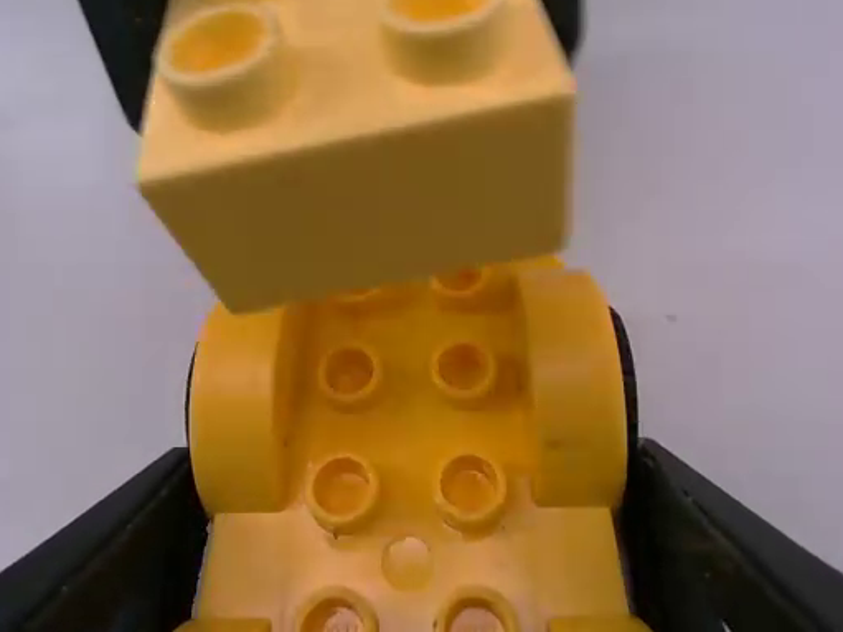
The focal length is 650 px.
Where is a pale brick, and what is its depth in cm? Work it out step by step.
Location: (375, 193)
Endpoints: (142, 126), (558, 44)
Apparent size = √((558 - 142)² + (126 - 44)²) = 424 px
True size ≈ 3.1 cm
Depth = focal length × true size / apparent size = 650 × 3.1 / 424 = 4.8 cm
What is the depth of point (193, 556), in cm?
9.0
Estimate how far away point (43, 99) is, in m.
0.176
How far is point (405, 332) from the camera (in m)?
0.087
